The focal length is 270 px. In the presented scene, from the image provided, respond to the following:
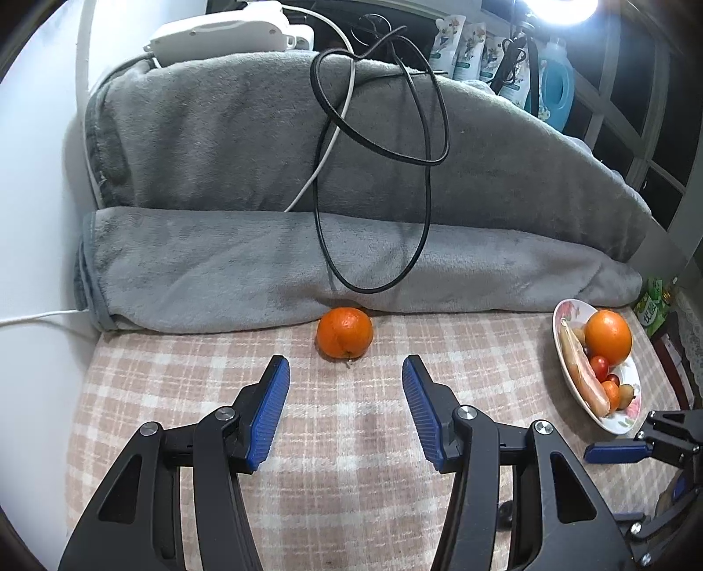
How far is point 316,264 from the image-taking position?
20.2 centimetres

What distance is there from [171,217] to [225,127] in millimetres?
86

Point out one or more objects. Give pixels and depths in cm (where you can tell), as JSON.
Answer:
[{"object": "black cable", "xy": [426, 185]}, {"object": "grey blanket", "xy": [220, 264], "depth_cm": 19.4}, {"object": "lone mandarin", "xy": [345, 333], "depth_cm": 18.4}]

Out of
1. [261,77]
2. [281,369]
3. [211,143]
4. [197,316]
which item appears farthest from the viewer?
[197,316]

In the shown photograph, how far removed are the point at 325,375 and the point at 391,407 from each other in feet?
0.176

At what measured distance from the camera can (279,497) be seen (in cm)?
12.5

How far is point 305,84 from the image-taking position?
0.145 metres

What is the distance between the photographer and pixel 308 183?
198 millimetres

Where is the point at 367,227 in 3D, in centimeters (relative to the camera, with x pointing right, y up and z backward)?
(1.7, 5.0, -20.9)

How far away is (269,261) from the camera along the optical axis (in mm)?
199

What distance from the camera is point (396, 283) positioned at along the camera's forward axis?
177 mm

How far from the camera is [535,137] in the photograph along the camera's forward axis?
176 mm

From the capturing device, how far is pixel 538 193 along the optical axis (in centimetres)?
22.2

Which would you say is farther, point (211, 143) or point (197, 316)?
point (197, 316)

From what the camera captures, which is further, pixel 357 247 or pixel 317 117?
pixel 357 247

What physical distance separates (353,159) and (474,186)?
116 mm

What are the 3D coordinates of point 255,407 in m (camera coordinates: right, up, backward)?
(-0.030, -0.039, -0.081)

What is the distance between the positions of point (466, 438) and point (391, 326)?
0.543ft
